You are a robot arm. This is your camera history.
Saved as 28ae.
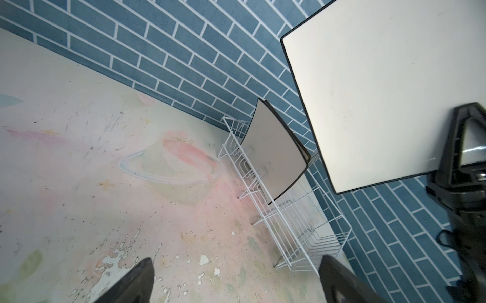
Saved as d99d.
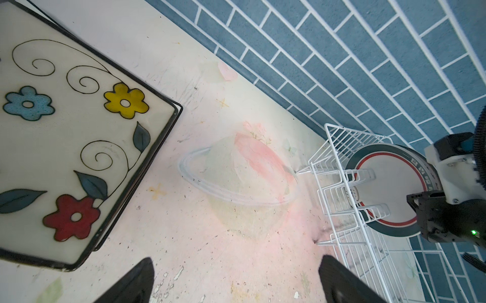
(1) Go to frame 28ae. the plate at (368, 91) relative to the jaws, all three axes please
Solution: Right by 15.3 cm / up by 7.2 cm / forward by 14.4 cm.
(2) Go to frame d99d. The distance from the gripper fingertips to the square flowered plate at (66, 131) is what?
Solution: 22.4 cm.
